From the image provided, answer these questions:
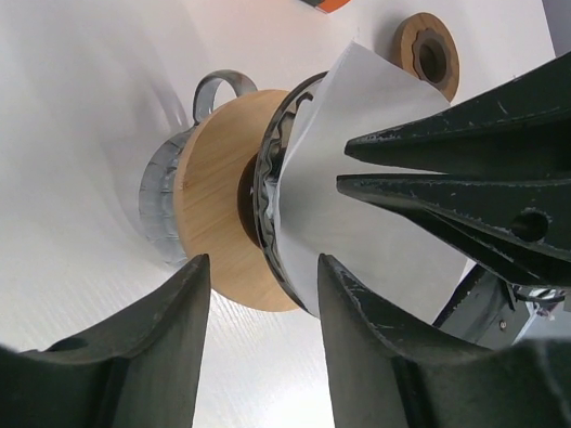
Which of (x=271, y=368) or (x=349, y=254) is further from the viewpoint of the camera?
(x=271, y=368)

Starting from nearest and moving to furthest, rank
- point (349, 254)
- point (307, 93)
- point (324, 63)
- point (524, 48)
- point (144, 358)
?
1. point (144, 358)
2. point (307, 93)
3. point (349, 254)
4. point (324, 63)
5. point (524, 48)

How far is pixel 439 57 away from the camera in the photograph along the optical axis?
0.459 metres

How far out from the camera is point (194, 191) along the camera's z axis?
0.650 feet

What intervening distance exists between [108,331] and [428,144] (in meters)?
0.110

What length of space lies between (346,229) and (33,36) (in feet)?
0.732

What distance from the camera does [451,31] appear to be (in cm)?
50.7

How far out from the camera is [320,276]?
0.143 meters

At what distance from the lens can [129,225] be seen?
0.284 m

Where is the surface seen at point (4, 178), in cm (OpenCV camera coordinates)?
(-16.5, -2.1, 24.0)

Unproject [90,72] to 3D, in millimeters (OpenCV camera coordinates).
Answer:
(-127, -93, 269)

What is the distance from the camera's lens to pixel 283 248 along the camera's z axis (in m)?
0.169

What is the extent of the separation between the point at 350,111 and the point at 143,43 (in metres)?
0.191

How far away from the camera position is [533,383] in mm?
36

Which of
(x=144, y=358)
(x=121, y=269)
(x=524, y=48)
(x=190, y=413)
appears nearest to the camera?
(x=144, y=358)

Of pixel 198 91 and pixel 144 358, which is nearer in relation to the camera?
pixel 144 358

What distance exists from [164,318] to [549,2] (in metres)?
0.850

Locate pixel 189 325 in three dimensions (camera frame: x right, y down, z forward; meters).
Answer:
(-0.025, 0.029, 0.110)

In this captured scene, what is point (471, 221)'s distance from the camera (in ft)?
0.394

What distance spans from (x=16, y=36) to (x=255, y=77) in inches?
6.64

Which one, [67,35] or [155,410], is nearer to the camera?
[155,410]

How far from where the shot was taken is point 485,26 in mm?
554

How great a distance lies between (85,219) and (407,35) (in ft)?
1.133
